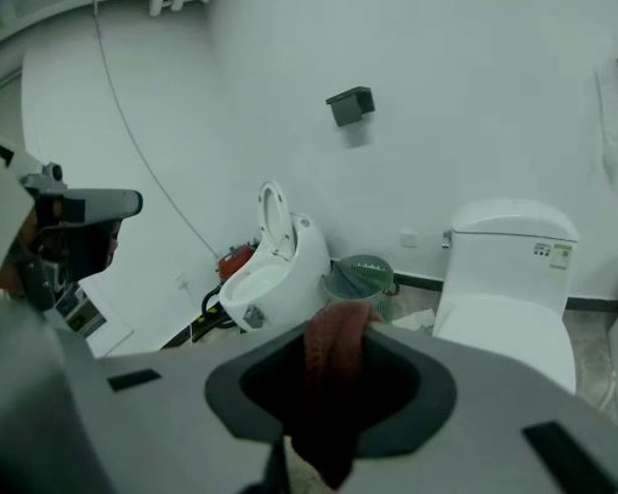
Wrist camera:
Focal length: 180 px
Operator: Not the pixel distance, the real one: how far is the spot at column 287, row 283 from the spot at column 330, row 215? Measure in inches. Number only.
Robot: 21.1
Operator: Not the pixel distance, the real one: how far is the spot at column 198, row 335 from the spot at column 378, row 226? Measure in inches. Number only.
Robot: 58.1
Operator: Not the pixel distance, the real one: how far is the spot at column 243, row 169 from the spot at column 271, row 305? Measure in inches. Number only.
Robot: 45.6
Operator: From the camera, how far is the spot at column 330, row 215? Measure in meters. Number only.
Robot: 1.167
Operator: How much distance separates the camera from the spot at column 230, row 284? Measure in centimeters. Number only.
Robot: 102.9
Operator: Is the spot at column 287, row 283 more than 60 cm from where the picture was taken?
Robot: Yes.
